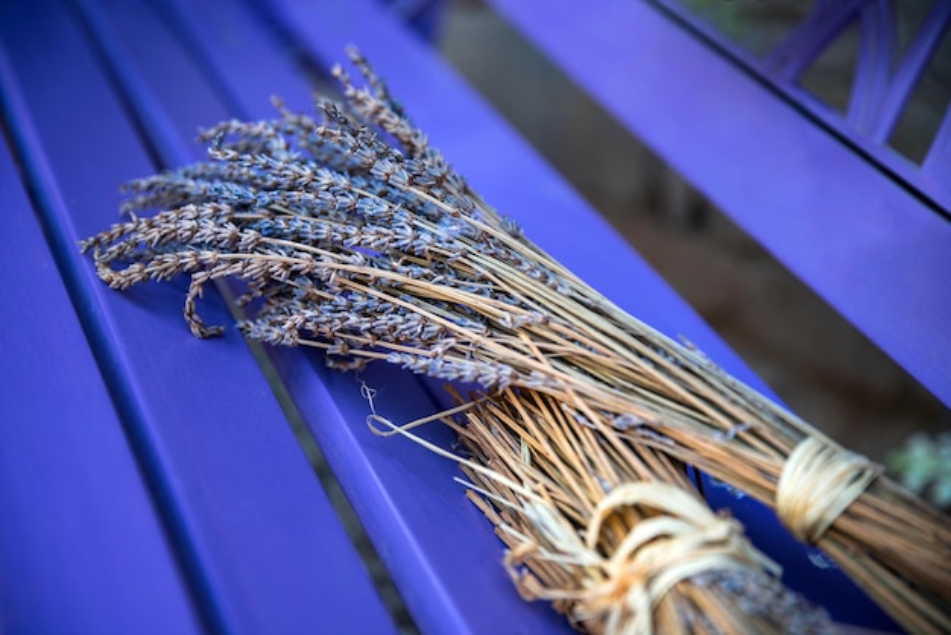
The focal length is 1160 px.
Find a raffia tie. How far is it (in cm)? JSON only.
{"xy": [819, 486], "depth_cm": 38.1}
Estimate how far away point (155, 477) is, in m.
0.42
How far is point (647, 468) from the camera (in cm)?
40.5
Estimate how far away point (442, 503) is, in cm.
43.1
